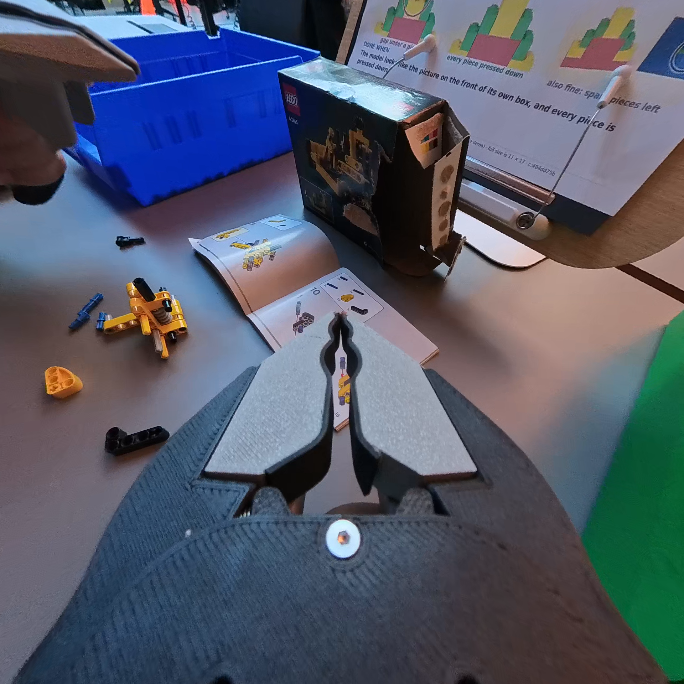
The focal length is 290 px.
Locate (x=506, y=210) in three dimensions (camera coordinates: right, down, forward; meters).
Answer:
(0.120, -0.096, 0.209)

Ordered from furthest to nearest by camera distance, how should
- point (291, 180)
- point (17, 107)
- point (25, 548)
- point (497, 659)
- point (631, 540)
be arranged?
1. point (291, 180)
2. point (17, 107)
3. point (25, 548)
4. point (631, 540)
5. point (497, 659)

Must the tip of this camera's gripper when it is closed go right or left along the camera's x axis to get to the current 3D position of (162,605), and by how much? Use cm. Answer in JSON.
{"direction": "left", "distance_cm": 2.6}

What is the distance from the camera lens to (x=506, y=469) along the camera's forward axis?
65 millimetres

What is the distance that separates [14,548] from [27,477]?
36 millimetres

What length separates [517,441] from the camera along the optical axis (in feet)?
0.601

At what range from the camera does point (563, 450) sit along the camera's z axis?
0.181 m

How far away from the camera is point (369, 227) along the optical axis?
0.241 metres

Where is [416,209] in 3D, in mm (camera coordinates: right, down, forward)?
(59, -104, 225)

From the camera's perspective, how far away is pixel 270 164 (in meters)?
0.402

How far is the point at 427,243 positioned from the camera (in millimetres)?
286

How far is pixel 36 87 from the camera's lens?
0.160 metres

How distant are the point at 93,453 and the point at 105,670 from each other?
0.180 metres

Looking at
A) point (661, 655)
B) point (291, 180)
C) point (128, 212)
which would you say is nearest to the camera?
point (661, 655)

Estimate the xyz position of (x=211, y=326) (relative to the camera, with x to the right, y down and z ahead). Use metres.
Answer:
(-0.105, -0.012, 0.230)

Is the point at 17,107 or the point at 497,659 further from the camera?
the point at 17,107

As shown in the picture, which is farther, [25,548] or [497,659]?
[25,548]

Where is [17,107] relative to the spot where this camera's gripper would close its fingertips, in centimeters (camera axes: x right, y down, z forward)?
(-18.8, -12.3, 1.4)

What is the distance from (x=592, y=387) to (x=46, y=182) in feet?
1.467

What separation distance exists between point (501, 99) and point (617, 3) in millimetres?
66

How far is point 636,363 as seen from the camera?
8.74 inches

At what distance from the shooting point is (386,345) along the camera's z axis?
108mm

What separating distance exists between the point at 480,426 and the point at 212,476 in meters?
0.067

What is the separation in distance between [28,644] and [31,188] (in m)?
0.298

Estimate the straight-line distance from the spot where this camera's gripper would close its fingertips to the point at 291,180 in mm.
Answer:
307

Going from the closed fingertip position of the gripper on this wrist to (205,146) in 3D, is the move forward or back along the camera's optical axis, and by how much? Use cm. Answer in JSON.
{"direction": "forward", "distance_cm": 18.1}

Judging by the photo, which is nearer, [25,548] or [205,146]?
[25,548]
